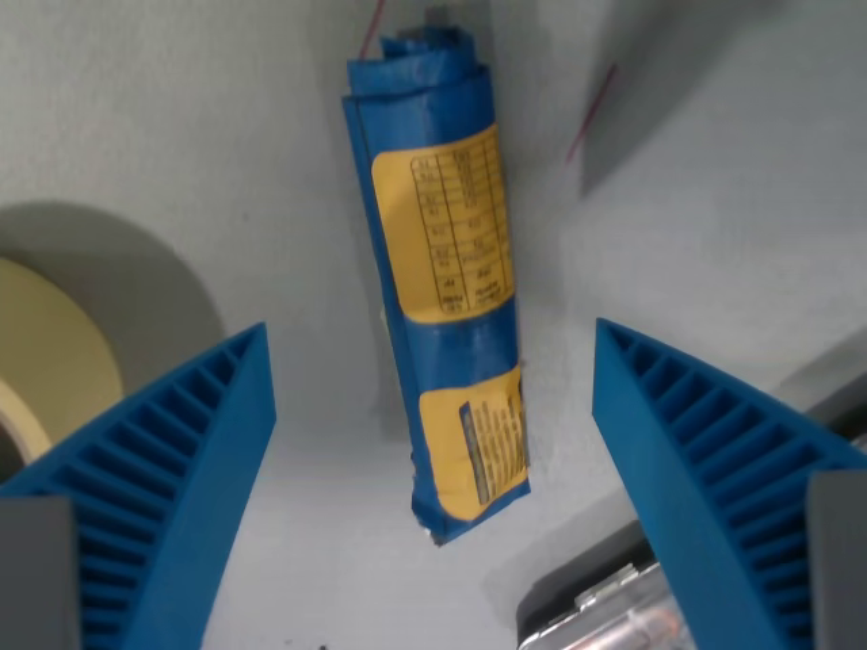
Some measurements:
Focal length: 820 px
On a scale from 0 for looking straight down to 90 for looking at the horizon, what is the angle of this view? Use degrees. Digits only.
25
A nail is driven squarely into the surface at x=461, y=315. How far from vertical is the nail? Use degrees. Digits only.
4
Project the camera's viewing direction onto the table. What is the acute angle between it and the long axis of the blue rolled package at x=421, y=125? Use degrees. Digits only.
7
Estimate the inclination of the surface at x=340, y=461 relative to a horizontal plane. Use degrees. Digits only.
0
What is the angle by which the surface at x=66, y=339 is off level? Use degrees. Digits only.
89
